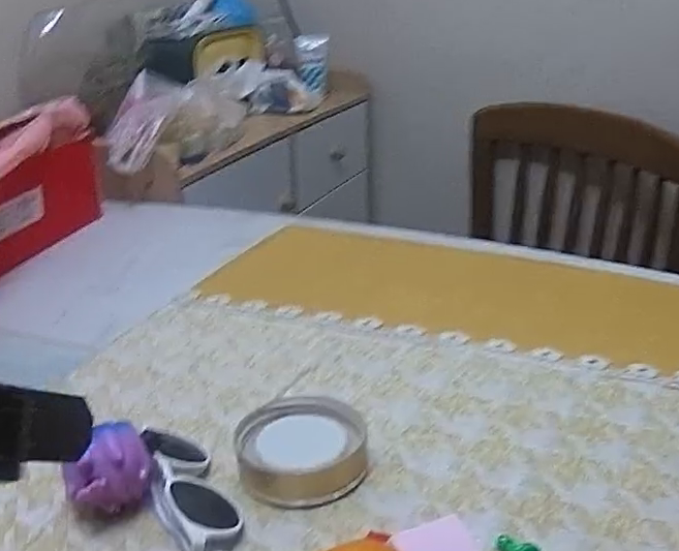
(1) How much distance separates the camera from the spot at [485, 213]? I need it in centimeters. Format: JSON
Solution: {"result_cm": 139.7}
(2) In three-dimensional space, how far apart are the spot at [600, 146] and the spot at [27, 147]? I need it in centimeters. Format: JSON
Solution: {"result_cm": 87.8}
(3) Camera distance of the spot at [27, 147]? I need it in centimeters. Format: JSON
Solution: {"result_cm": 74.9}
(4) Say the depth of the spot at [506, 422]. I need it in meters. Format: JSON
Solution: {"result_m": 0.464}
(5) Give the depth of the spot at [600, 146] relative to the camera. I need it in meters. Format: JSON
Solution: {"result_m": 1.206}
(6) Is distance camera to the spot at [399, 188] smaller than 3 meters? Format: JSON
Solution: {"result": true}
